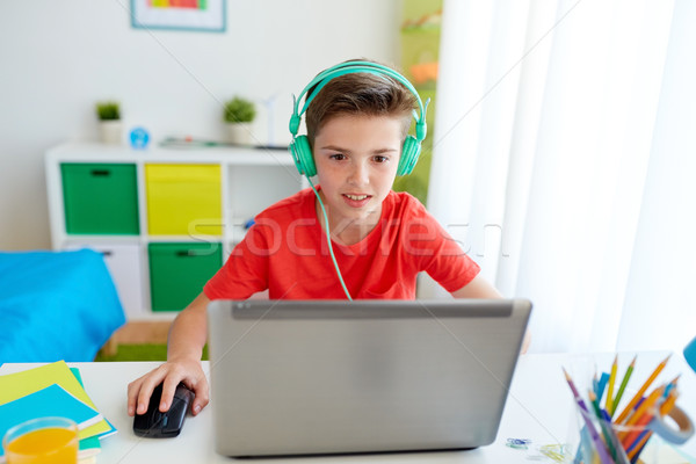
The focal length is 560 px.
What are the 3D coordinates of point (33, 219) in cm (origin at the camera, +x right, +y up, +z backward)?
(-153, 6, -274)

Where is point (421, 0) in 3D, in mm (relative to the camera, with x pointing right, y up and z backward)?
(326, 1023, -2488)

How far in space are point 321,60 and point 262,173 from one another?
24.1 inches

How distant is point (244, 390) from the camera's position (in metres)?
0.60

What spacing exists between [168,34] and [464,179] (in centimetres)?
152

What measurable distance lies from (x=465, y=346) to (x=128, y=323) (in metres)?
2.27

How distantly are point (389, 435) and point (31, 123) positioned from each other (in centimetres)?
260

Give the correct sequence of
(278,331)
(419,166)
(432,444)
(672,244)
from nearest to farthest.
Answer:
(278,331) → (432,444) → (672,244) → (419,166)

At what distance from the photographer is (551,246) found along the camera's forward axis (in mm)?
1528

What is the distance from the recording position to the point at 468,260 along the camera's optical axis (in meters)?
1.11

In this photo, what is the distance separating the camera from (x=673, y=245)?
3.73 ft

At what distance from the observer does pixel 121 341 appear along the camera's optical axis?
2.43 m

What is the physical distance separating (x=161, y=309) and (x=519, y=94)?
1800 millimetres

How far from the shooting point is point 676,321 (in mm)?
1146

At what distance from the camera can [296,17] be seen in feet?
8.59

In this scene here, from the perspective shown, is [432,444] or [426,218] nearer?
[432,444]

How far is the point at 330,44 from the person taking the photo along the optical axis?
266 cm

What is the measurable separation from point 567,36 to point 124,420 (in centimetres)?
131

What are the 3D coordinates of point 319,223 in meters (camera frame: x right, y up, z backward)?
(-0.06, 0.02, -1.13)

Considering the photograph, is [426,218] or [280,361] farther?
[426,218]

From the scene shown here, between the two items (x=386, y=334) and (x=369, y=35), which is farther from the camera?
(x=369, y=35)

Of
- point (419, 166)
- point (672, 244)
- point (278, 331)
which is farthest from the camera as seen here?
point (419, 166)

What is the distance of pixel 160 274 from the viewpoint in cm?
252
